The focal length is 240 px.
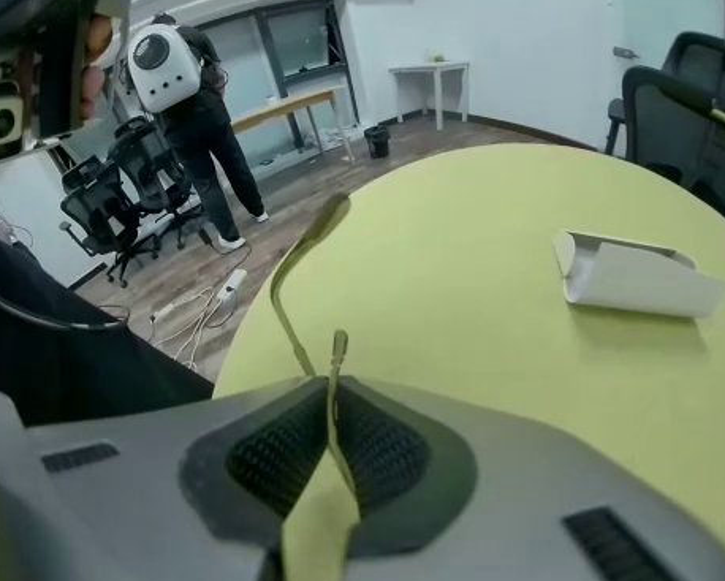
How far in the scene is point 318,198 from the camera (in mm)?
1750

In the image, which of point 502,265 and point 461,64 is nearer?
point 502,265

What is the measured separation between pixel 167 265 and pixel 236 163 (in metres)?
1.02

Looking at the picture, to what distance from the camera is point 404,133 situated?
7.869 ft

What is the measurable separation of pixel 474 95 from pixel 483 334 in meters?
3.27

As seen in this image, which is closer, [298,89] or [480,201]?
[480,201]

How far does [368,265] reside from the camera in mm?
244

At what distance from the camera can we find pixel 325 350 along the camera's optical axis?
191mm

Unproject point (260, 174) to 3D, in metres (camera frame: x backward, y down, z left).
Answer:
(-2.223, -1.248, 1.099)

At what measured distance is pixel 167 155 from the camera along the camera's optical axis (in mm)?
1255

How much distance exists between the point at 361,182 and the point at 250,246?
101.6 cm

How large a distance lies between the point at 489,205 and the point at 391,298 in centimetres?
18.7

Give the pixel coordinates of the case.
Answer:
(633,273)

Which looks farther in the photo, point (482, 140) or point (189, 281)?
point (482, 140)

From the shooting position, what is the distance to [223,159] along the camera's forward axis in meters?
1.17

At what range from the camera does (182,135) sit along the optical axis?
902 mm

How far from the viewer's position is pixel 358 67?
6.588 feet

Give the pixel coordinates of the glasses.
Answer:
[322, 225]

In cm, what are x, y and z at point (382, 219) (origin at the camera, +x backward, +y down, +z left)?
(-28.8, -8.9, -2.6)
